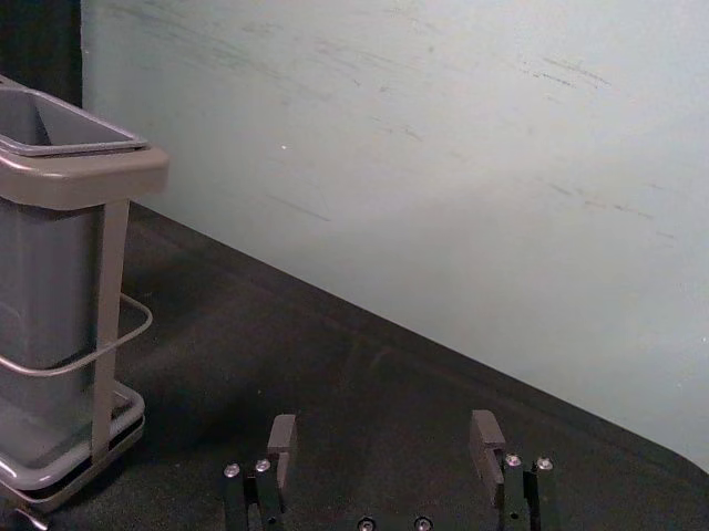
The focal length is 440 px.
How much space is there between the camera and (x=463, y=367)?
39.6cm

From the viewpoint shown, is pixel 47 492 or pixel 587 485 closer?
pixel 47 492

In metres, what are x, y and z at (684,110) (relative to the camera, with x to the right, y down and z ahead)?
(0.410, -0.195, 0.537)

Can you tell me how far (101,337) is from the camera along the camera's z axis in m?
0.177

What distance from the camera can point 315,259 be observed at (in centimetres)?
77.9

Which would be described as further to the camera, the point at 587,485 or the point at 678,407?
the point at 678,407

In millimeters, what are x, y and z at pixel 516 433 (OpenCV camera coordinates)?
(128, 131, 340)

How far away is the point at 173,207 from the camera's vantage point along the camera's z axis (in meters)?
0.832

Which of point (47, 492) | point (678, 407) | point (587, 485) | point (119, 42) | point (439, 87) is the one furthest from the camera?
point (119, 42)

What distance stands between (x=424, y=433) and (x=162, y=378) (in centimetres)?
18.6

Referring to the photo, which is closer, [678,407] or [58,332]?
[58,332]

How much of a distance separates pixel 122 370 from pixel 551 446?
0.318 meters

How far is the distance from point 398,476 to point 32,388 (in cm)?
20.6

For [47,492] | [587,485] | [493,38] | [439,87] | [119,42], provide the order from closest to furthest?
[47,492]
[587,485]
[493,38]
[439,87]
[119,42]

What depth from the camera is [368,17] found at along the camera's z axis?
61.4 centimetres

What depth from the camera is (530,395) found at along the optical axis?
1.266 feet

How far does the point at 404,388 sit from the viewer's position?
348mm

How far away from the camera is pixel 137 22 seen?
2.375ft

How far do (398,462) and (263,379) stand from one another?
0.356 ft

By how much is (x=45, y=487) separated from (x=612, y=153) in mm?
665

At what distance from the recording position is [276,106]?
703 mm

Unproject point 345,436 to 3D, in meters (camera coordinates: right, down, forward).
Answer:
(-0.006, 0.114, 0.292)

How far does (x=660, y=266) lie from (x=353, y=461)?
0.555m
